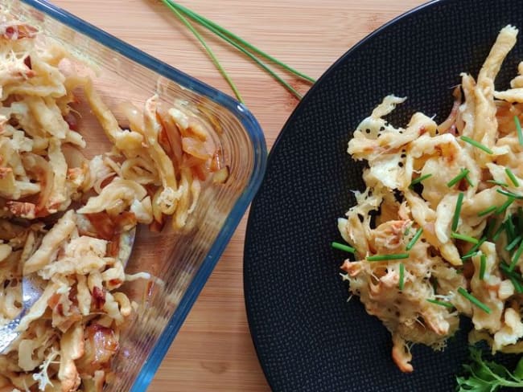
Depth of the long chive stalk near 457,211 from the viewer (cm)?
Depth: 49.5 centimeters.
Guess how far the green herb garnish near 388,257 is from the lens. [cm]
The camera is 50.4 centimeters from the green herb garnish near 388,257.
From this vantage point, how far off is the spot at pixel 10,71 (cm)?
47.0 centimeters or so.
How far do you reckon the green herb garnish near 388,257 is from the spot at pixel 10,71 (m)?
It comes to 0.224 meters.
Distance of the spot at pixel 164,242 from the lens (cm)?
Roughly 52.1 centimeters from the viewpoint.
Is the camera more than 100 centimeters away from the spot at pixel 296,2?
no
